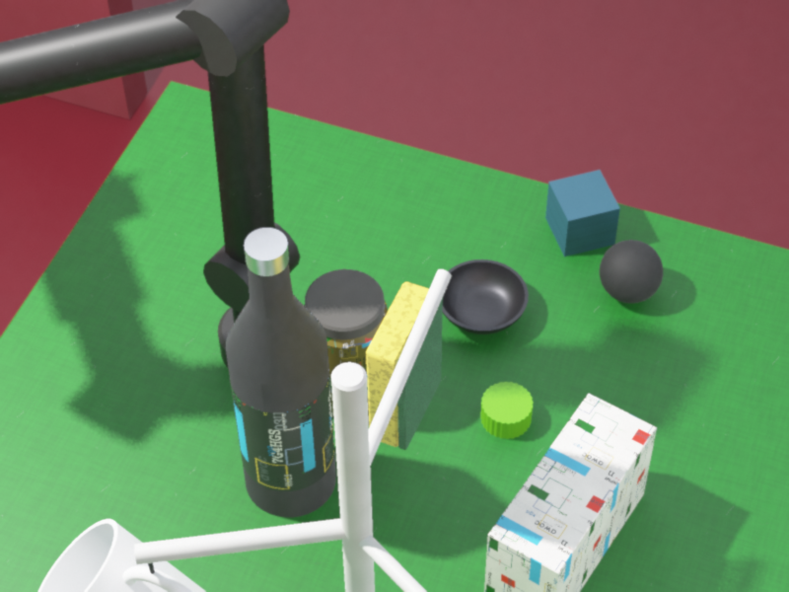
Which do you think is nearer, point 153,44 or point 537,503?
point 153,44

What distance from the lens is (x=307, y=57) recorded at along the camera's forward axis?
9.474 feet

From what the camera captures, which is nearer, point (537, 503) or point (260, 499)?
point (537, 503)

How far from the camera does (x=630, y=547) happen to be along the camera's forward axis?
136.9cm

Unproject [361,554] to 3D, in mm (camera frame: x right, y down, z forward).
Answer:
(-23, 176, 1157)

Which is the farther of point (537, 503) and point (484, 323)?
point (484, 323)

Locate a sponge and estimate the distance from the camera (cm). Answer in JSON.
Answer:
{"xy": [389, 359], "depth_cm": 114.9}

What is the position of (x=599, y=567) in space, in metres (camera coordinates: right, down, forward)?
(0.164, 0.218, 1.357)

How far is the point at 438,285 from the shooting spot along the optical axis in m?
1.17

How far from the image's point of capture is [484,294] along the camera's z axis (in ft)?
5.01

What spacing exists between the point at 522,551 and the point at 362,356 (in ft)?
0.73

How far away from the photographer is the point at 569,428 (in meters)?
1.32

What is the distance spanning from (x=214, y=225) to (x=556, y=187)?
321 millimetres

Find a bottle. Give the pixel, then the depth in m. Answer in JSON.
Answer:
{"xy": [280, 388], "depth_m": 1.247}

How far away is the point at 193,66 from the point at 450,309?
4.839 feet

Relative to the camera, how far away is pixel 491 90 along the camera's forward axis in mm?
2834

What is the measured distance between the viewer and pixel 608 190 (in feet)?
5.07

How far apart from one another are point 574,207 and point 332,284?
27.0 cm

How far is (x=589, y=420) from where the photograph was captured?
1.33 metres
